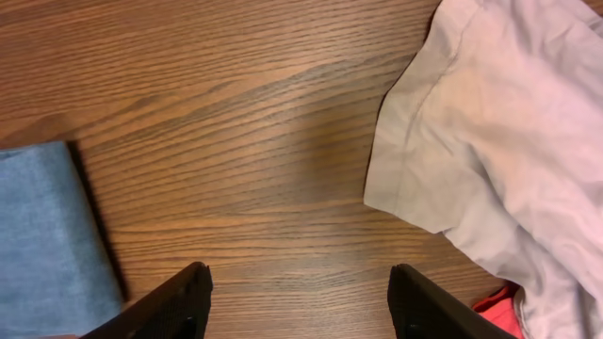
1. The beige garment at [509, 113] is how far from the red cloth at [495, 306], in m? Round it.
Around 0.18 m.
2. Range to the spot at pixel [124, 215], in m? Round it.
Around 0.30 m.
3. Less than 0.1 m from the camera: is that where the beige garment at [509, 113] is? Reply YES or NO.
NO.
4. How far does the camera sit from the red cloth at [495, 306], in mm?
Around 278 mm.
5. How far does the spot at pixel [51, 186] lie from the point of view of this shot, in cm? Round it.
Around 26 cm.
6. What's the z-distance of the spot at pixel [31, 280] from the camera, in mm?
Around 285 mm.
